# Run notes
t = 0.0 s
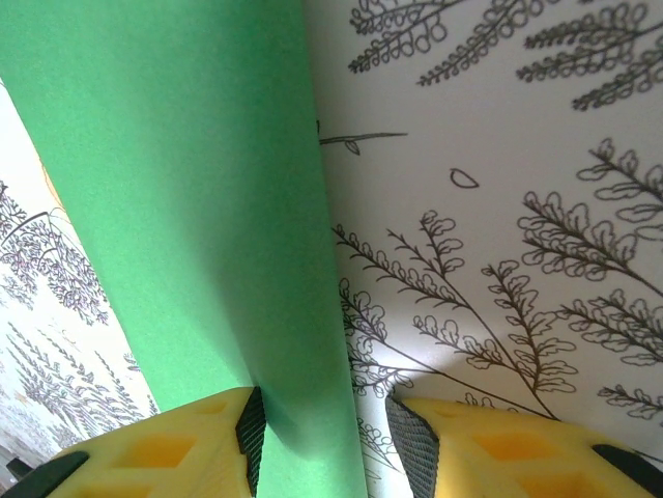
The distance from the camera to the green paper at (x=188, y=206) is 80 mm.
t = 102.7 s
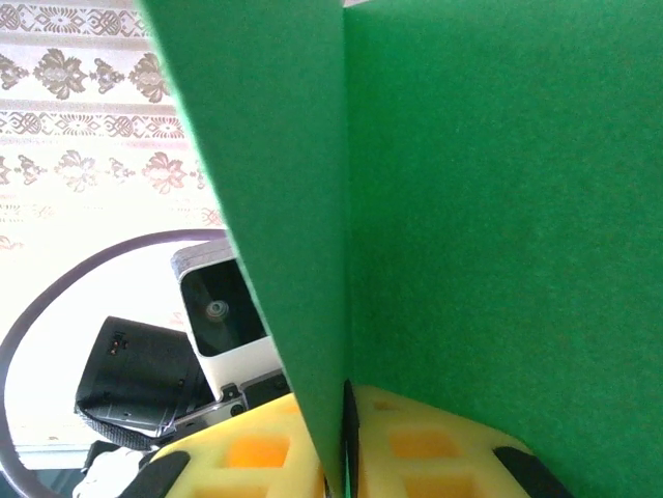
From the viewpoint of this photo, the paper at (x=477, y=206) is 77 mm away.
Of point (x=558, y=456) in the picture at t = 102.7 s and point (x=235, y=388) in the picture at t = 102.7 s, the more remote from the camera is point (x=235, y=388) in the picture at t = 102.7 s.
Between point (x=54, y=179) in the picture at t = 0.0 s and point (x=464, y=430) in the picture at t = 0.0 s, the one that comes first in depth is point (x=464, y=430) in the picture at t = 0.0 s.
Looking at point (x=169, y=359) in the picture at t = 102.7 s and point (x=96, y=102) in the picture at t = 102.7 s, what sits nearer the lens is point (x=169, y=359) in the picture at t = 102.7 s.
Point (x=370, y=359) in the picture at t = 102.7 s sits 90 mm from the camera.
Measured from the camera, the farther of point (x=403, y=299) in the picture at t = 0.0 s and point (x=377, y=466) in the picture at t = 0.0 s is point (x=377, y=466) in the picture at t = 0.0 s.
